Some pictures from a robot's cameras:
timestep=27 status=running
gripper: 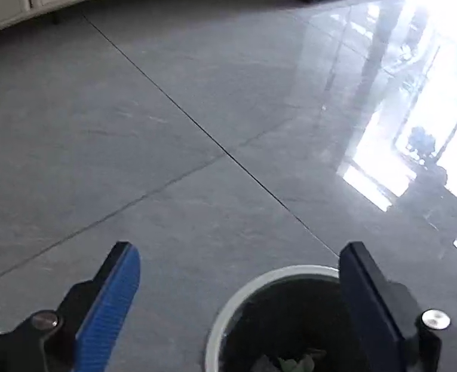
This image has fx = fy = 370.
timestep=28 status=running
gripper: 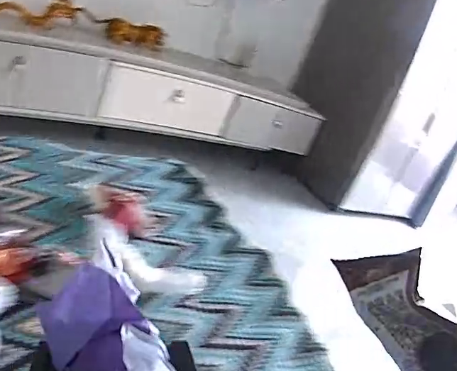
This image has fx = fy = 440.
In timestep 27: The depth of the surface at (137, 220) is 77.4 cm.
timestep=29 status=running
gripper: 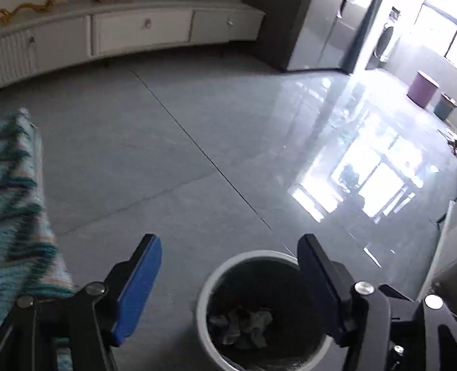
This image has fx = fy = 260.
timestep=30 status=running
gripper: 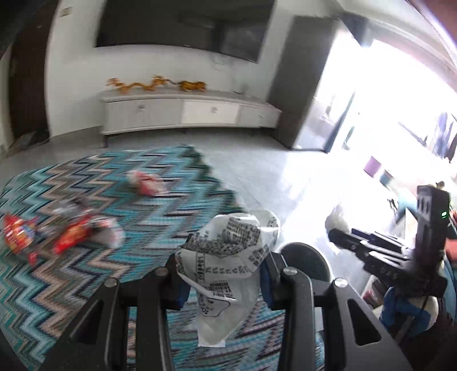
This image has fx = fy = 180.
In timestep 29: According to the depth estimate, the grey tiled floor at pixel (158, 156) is 92.0 cm from the camera.
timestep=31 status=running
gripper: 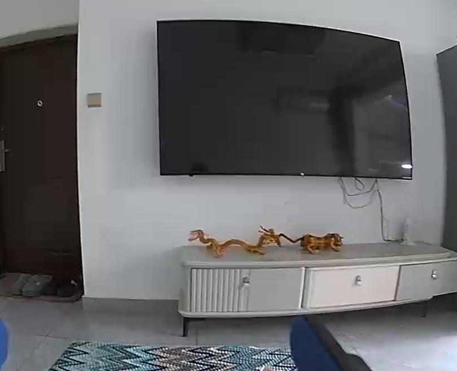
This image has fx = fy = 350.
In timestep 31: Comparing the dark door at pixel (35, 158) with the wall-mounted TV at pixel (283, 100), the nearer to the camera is the wall-mounted TV.
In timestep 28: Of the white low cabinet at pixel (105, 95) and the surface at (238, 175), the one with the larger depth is the surface at (238, 175).
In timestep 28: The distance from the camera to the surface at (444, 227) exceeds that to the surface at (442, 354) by 297.2 cm.
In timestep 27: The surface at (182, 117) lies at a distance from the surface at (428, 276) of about 75.9 cm.
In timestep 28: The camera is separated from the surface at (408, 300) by 17.7 cm.
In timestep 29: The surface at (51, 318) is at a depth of 6.3 cm.
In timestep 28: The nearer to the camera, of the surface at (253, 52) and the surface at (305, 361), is the surface at (305, 361).
